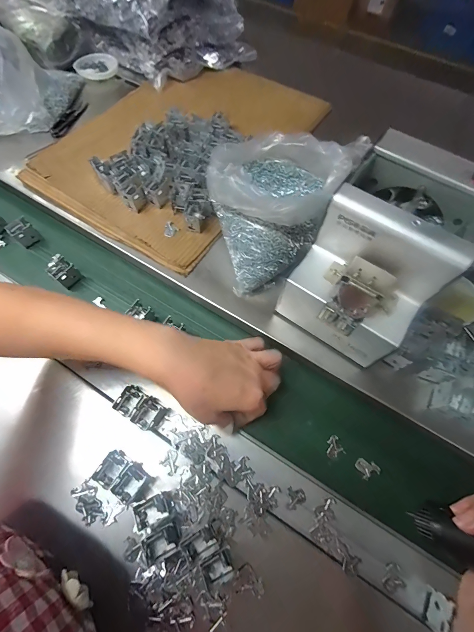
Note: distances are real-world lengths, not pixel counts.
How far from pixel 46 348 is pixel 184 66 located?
1.854 ft

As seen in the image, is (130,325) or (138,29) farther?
(138,29)

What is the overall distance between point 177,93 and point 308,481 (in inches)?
25.47

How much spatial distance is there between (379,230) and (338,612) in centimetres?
48.5

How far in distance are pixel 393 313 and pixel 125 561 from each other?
1.147 ft

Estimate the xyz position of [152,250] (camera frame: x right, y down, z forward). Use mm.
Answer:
(-116, -90, 394)

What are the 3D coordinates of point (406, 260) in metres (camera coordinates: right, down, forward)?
(0.151, -0.049, 0.257)

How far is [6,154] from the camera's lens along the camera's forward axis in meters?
0.505

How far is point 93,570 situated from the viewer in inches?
11.95

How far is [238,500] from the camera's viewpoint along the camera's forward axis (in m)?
0.300

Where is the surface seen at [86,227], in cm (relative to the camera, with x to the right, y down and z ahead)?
(-21.5, -12.6, 41.3)

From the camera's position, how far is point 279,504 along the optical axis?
11.87 inches

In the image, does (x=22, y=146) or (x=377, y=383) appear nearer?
(x=377, y=383)

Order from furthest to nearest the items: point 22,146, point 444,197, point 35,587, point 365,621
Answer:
point 22,146 > point 365,621 > point 444,197 > point 35,587

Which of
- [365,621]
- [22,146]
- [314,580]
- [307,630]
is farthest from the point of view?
[22,146]

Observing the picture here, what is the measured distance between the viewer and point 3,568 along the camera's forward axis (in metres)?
0.198

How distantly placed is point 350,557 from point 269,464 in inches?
4.37

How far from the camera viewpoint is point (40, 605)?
199 millimetres

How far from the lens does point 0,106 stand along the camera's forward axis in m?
0.443

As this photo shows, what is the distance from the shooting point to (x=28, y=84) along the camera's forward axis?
0.446 meters

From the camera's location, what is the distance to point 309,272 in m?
0.293

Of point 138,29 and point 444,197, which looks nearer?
point 444,197

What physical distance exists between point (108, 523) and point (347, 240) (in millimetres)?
366
